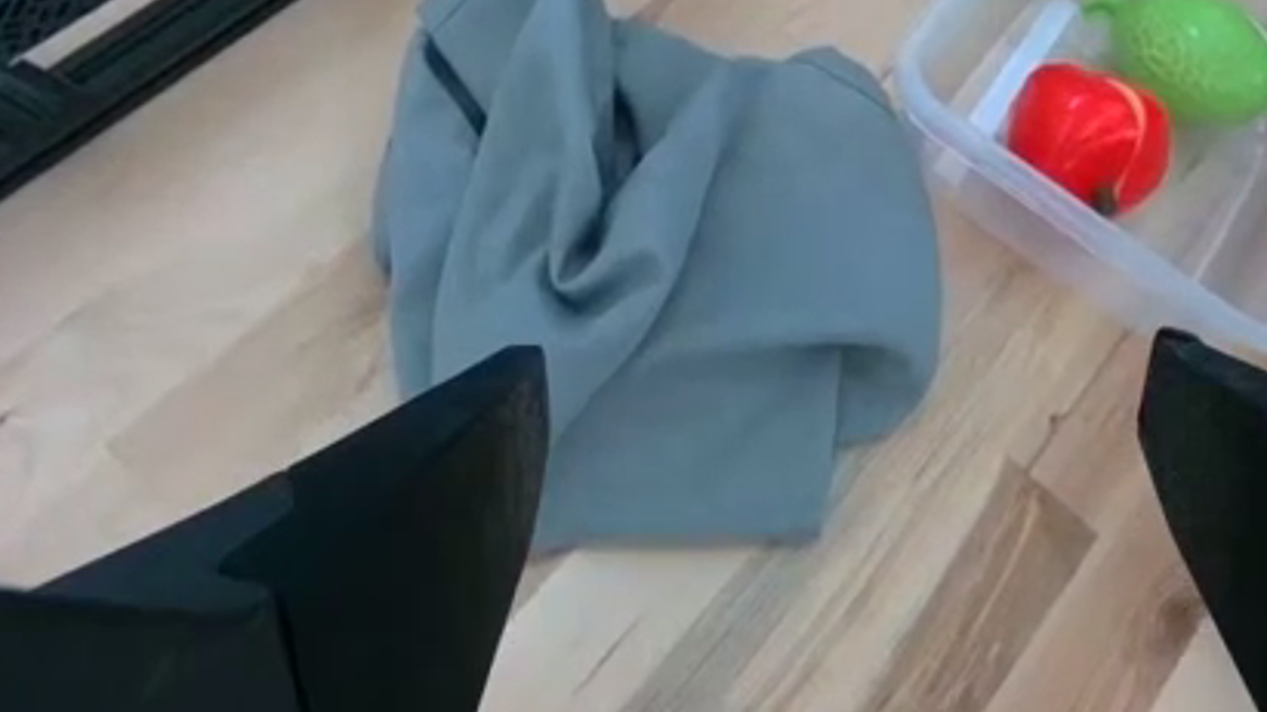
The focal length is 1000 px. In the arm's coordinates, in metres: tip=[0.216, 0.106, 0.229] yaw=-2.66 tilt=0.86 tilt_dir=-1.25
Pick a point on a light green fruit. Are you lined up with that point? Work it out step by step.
Light green fruit: at (1191, 47)
Spot straight below the gripper: (646, 625)
Error right in the picture ≈ 0.202 m
Error up in the picture ≈ 0.210 m
Picture right, in the arm's axes = (cos(yaw), sin(yaw)) = (cos(-2.66), sin(-2.66)) = (-0.886, -0.463)
Picture up, in the arm's axes = (-sin(yaw), cos(yaw)) = (0.463, -0.886)
Move = error right × picture right + error up × picture up = 0.202 × (-0.886, -0.463) + 0.210 × (0.463, -0.886) = (-0.082, -0.280) m
Goal = tip + move = (0.216, 0.106) + (-0.082, -0.280) = (0.134, -0.174) m
Length of the move = √((-0.082)² + (-0.280)²) = 0.292 m
Lined up (within 0.02 m)? 0.292 ≥ 0.02, so no
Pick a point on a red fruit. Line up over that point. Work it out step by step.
Red fruit: at (1089, 124)
Spot straight below the gripper: (646, 625)
Error right in the picture ≈ 0.145 m
Error up in the picture ≈ 0.161 m
Picture right, in the arm's axes = (cos(yaw), sin(yaw)) = (cos(-2.66), sin(-2.66)) = (-0.886, -0.463)
Picture up, in the arm's axes = (-sin(yaw), cos(yaw)) = (0.463, -0.886)
Move = error right × picture right + error up × picture up = 0.145 × (-0.886, -0.463) + 0.161 × (0.463, -0.886) = (-0.054, -0.210) m
Goal = tip + move = (0.216, 0.106) + (-0.054, -0.210) = (0.162, -0.104) m
Length of the move = √((-0.054)² + (-0.210)²) = 0.217 m
Lined up already (within 0.02 m)? 0.217 ≥ 0.02, so no
